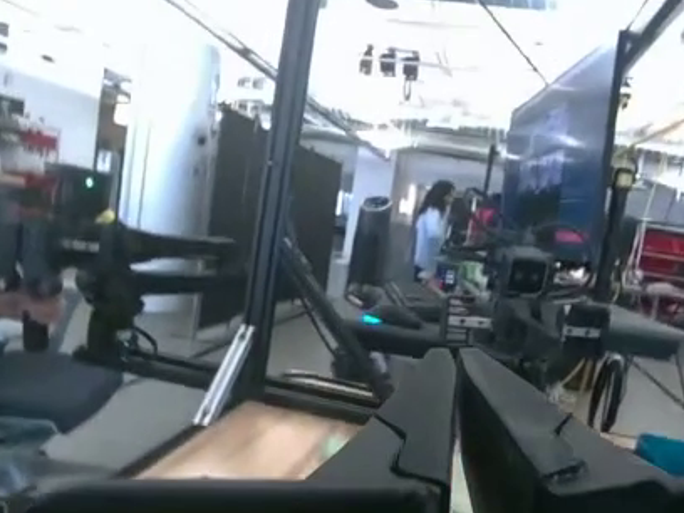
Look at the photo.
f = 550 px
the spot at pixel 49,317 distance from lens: 0.73 meters
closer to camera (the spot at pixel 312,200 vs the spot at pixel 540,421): The spot at pixel 540,421
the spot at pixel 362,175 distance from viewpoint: 4.85 meters
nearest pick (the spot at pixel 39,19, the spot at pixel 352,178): The spot at pixel 39,19
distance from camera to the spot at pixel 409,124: 4.76 meters
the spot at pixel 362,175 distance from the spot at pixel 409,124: 0.60 meters
